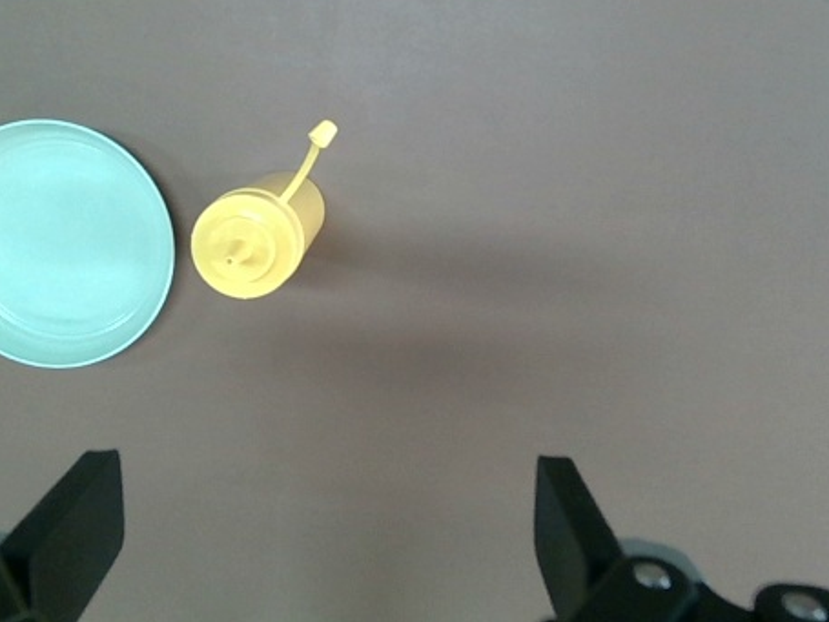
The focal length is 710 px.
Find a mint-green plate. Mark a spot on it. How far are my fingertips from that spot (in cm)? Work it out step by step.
Where the fingertips would meet: pixel (335, 473), depth: about 16.4 cm
Mint-green plate: pixel (46, 223), depth: about 56.6 cm
Forward = object depth - fingertip depth = 56.6 - 16.4 = 40.2 cm
Right of the fingertips: about -26.0 cm
Down from the fingertips: about -5.4 cm
Distance = sqrt(forward^2 + right^2 + down^2) = sqrt(40.2^2 + (-26.0)^2 + (-5.4)^2) = 48.2 cm
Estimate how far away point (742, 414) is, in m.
0.587
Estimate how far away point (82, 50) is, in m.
0.553
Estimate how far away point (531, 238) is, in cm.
56.8
